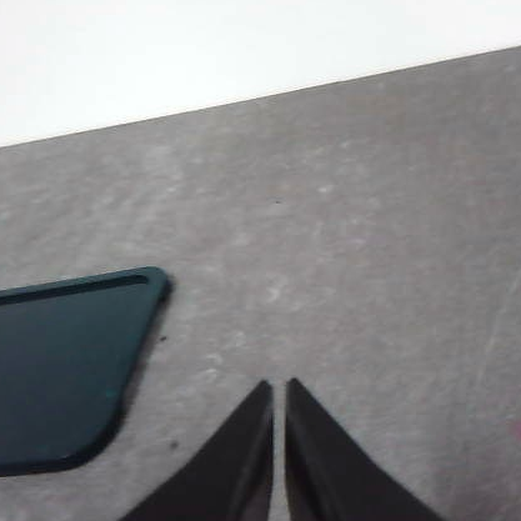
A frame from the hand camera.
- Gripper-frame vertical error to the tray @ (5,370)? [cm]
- Go 11.5 cm down.
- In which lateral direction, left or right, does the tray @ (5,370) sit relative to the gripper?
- Pretty sure it's left.
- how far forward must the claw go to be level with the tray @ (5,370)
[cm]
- Roughly 19.7 cm.
